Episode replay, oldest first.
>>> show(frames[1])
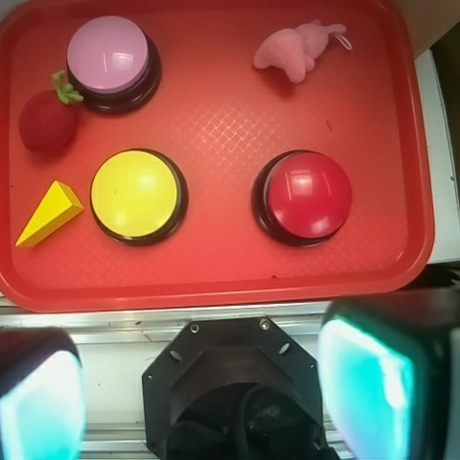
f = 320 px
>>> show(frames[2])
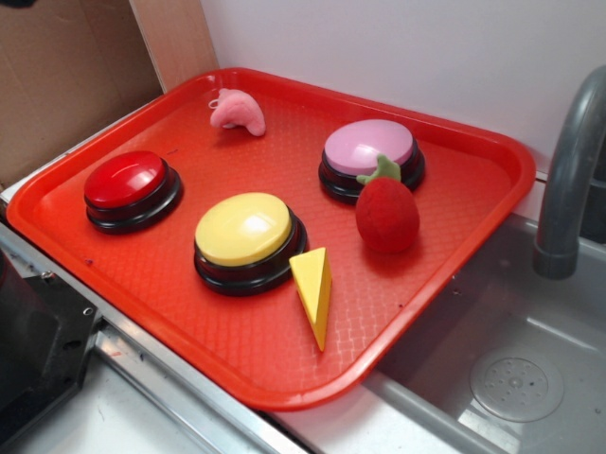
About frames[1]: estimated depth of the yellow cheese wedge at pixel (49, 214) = 27.1 cm
